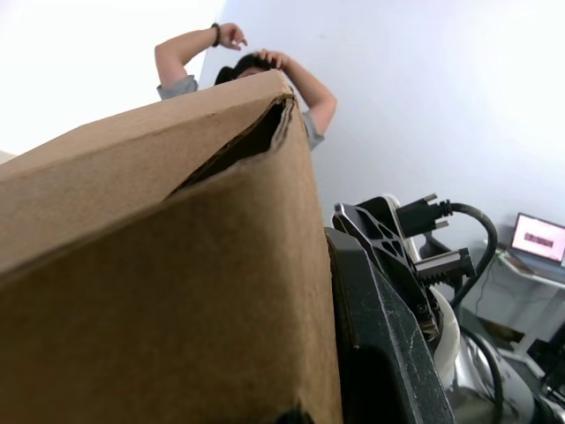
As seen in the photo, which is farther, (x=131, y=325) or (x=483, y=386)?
(x=483, y=386)

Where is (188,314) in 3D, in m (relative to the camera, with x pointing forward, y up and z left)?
(0.053, -0.016, 0.014)

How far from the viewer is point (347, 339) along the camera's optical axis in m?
0.062

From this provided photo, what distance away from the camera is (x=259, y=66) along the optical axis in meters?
0.972

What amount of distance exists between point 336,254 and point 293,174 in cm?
2.2

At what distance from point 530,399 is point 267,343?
0.885 feet

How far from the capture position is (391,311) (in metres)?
0.065

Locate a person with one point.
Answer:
[243, 66]

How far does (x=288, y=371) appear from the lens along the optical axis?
52 millimetres

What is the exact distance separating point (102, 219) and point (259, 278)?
3.4 centimetres

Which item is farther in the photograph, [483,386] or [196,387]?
[483,386]

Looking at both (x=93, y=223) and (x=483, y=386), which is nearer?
(x=93, y=223)

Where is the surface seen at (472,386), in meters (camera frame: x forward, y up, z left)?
(0.215, -0.110, -0.120)

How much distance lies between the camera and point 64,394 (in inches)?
2.01

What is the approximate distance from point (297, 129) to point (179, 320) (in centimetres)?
4.0

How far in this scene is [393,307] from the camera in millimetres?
65

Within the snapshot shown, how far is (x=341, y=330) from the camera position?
0.063 metres

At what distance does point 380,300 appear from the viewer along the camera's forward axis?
6.4 cm
